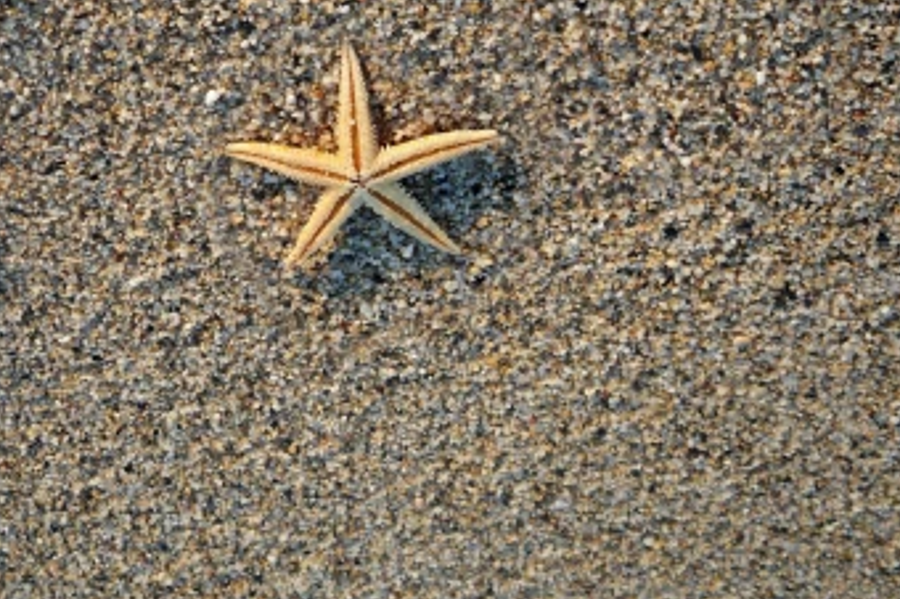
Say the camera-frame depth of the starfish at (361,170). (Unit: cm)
27.7

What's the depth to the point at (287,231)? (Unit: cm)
30.0

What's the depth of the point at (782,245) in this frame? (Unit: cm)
30.0

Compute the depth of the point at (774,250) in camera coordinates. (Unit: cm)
30.1

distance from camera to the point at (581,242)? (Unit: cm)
30.2

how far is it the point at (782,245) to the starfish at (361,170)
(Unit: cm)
10.0

